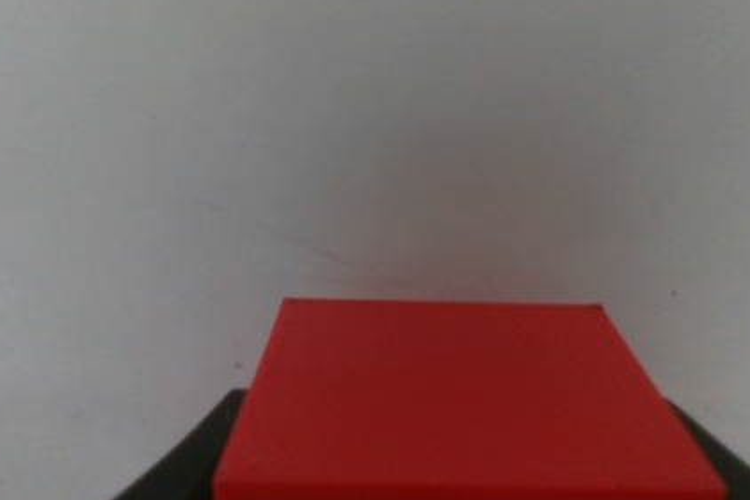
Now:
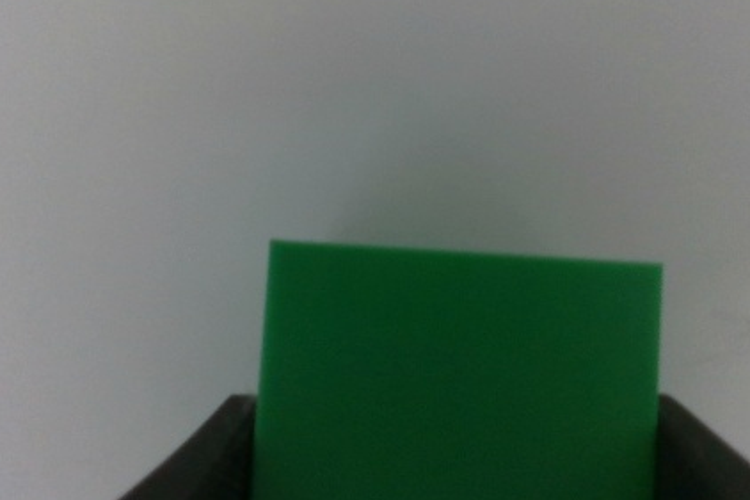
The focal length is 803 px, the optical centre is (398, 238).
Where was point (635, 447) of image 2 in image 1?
on the gripper
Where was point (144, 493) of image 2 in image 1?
on the gripper
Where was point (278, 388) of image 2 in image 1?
moved
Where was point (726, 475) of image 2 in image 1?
on the gripper
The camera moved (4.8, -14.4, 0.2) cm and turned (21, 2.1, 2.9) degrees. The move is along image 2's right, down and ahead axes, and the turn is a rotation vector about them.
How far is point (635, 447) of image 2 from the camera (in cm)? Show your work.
Match in image 1: it moves with the camera, so can't triangulate
Depth by eye ~ 10.6 cm
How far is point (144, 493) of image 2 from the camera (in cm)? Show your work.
Match in image 1: it moves with the camera, so can't triangulate
Depth by eye ~ 8.5 cm
